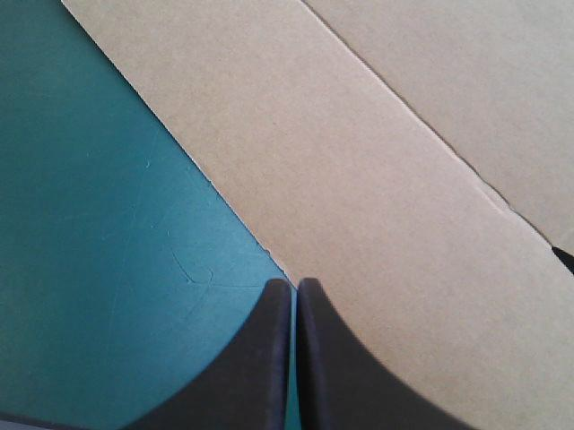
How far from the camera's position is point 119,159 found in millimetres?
232

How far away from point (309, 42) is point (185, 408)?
9.00 inches

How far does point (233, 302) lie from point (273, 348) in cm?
13.2

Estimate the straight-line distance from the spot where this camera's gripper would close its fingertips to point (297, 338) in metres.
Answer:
0.018

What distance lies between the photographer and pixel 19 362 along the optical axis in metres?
0.201

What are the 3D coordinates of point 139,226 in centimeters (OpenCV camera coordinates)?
(-7.3, 1.6, 22.2)

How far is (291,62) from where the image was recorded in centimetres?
25.3

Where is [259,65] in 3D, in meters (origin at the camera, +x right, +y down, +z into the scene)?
(-0.015, -0.073, 0.252)

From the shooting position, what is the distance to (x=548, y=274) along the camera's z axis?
21.0 cm

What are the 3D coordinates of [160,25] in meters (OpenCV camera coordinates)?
(-0.072, -0.098, 0.258)

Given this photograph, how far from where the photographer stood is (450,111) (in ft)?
0.787

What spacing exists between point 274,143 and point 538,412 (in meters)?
0.173

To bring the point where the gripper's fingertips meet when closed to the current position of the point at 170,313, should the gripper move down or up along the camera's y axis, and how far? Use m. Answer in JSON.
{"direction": "down", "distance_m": 0.024}

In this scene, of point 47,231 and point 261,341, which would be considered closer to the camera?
point 261,341

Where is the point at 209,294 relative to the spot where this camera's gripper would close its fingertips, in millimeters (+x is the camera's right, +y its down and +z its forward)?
(-38, 16, 90)

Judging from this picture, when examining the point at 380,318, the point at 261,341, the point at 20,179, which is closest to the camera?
the point at 261,341

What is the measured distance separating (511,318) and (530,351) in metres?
0.016

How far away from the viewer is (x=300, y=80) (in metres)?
0.250

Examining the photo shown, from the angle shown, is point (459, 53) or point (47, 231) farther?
point (459, 53)

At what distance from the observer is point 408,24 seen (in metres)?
0.263

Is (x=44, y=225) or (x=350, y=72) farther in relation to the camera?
(x=350, y=72)

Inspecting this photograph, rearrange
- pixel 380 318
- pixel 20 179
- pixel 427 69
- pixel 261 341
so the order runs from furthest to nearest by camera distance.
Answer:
pixel 427 69 > pixel 20 179 > pixel 380 318 > pixel 261 341

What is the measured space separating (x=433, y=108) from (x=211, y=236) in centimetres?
13.7

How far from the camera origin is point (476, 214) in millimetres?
221

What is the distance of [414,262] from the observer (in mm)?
215

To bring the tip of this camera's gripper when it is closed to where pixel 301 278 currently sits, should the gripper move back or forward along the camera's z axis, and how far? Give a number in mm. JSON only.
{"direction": "forward", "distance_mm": 91}

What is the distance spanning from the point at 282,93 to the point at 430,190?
95 mm
